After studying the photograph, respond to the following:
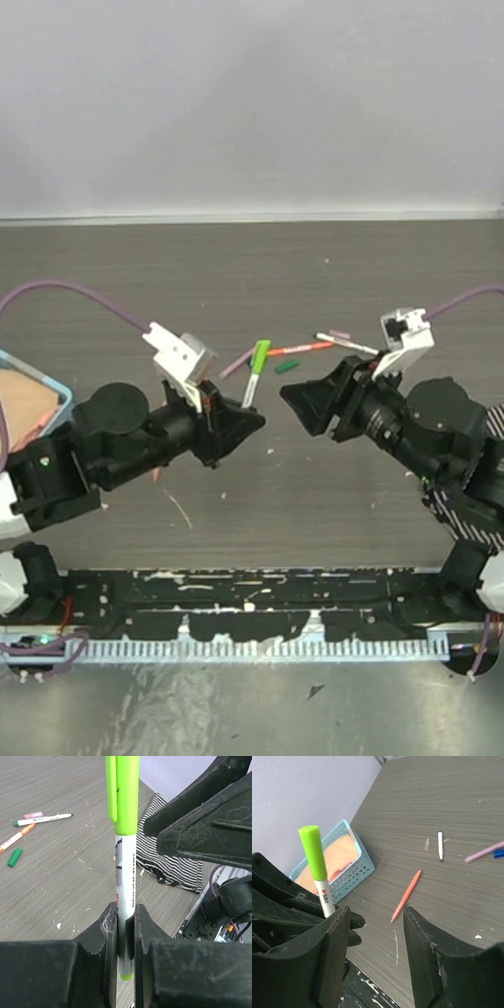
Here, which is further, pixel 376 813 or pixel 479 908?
pixel 376 813

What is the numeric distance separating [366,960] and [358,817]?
52.7 centimetres

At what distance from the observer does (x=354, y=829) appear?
0.768 meters

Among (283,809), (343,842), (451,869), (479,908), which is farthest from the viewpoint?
(283,809)

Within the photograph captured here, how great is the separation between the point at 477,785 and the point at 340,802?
1.664ft

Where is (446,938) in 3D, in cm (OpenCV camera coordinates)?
(2.9, 2.4, 8.5)

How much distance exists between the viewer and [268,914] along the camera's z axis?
0.166 m

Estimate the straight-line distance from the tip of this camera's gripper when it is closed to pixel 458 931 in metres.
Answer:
0.303

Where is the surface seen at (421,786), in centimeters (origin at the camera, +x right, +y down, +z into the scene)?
(13.4, -29.5, 63.8)

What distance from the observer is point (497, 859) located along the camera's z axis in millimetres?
409

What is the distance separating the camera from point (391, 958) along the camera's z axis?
45.8 centimetres

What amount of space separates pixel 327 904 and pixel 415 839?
439 mm

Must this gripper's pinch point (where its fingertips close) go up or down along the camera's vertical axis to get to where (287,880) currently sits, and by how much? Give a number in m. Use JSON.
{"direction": "up", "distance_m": 0.021}

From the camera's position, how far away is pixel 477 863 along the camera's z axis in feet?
1.411

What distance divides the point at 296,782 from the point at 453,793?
50.8cm

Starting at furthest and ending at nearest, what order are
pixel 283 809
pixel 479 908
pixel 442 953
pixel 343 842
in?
pixel 283 809
pixel 343 842
pixel 479 908
pixel 442 953

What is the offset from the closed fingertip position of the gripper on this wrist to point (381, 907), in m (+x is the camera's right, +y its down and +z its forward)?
(0.013, 0.047, 0.387)

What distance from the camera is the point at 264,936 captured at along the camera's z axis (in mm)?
179

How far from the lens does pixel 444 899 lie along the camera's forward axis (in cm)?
44.2

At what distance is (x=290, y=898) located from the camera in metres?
0.191

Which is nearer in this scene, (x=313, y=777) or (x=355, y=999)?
(x=355, y=999)

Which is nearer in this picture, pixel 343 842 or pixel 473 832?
pixel 473 832

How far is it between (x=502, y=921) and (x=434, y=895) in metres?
0.143

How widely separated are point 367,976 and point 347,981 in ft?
0.200

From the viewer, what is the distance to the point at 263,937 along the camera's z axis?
0.583ft

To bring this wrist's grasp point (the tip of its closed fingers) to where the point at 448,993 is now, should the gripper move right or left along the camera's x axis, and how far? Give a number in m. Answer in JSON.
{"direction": "right", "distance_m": 0.023}

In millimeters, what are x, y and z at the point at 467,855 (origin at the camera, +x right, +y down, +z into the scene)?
(196, -57, 450)
